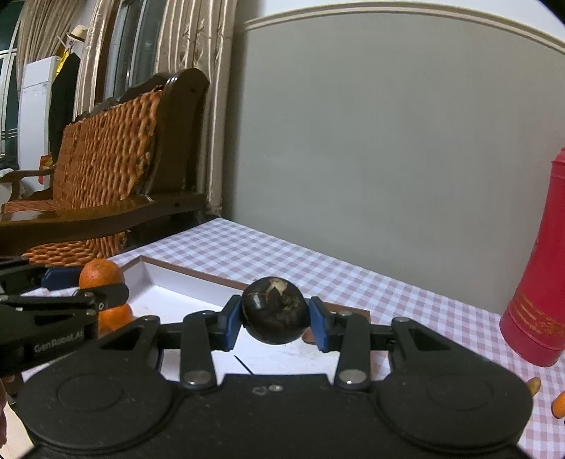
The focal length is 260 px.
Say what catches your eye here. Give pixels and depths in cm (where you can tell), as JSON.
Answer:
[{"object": "checked tablecloth", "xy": [318, 268], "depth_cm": 47.3}, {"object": "red thermos", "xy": [537, 282]}, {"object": "dark round fruit", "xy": [274, 311], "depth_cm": 12.8}]

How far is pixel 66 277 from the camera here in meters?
0.16

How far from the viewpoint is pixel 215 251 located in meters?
0.50

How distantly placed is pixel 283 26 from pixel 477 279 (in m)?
0.70

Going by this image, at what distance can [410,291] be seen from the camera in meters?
0.42

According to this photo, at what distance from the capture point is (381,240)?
50.1 centimetres

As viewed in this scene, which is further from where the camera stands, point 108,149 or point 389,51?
point 108,149

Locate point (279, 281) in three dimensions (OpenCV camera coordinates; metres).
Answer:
(0.001, 0.023, 0.141)

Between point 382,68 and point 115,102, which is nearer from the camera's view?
point 382,68

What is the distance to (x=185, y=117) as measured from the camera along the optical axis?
1.910 ft

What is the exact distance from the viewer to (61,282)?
0.16 m

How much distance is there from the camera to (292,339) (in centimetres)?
13.0

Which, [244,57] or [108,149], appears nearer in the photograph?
[244,57]

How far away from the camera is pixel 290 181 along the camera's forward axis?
1.943 ft

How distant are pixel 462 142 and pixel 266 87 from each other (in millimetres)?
455

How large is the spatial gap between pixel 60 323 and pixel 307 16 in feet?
2.23

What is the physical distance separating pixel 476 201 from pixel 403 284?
8.17 inches

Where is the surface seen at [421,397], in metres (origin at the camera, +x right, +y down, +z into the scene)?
(0.032, 0.035, 0.045)
